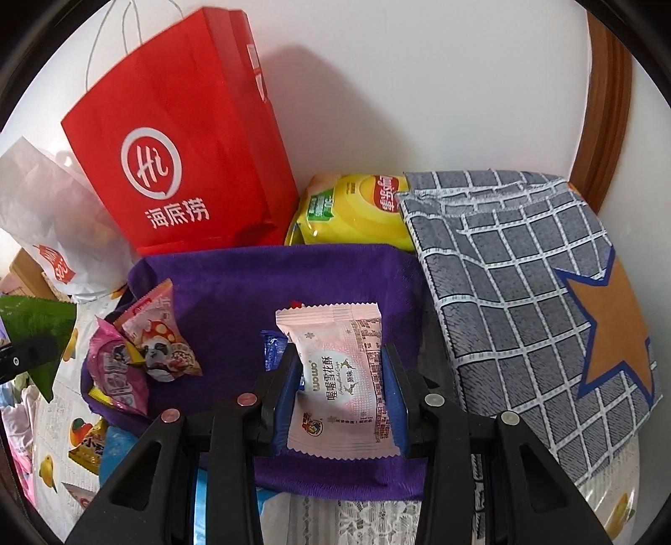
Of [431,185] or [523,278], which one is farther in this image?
[431,185]

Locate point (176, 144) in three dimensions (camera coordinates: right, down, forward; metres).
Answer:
(-0.143, -0.122, 0.166)

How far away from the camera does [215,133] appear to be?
16.2 centimetres

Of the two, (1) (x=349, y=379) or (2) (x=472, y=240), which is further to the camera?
(2) (x=472, y=240)

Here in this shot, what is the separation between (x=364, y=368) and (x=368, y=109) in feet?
0.948

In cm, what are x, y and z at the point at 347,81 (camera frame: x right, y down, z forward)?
(0.7, -23.5, 22.9)

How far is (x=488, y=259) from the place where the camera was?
8.52 inches

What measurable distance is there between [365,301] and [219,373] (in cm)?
14.7

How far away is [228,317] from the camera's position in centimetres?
24.3

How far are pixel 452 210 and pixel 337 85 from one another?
7.66 inches

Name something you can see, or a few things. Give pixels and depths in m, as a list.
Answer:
- yellow chip bag [357,210]: 0.261 m
- pale pink wrapped snack [344,382]: 0.103 m
- grey checked cloth box [524,294]: 0.192 m

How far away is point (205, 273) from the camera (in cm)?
27.3

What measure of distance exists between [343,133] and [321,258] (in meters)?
0.168

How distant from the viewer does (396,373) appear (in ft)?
0.313

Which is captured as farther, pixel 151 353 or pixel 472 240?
pixel 472 240

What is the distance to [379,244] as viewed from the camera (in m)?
0.236

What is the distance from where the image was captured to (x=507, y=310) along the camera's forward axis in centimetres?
18.3

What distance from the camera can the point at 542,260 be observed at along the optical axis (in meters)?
0.204
